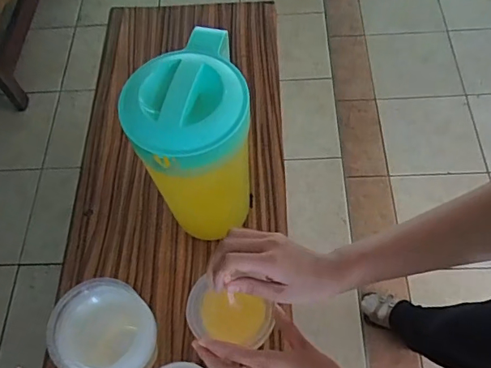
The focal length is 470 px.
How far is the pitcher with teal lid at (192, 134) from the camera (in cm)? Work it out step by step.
Opposite edges: (196, 26), (196, 238)
Actual size ≈ 24.2 cm
Apparent size = 238 − 26 = 212 px
Distance = focal length × actual size ÷ apparent size = 470 × 24.2 ÷ 212 = 53.7 cm
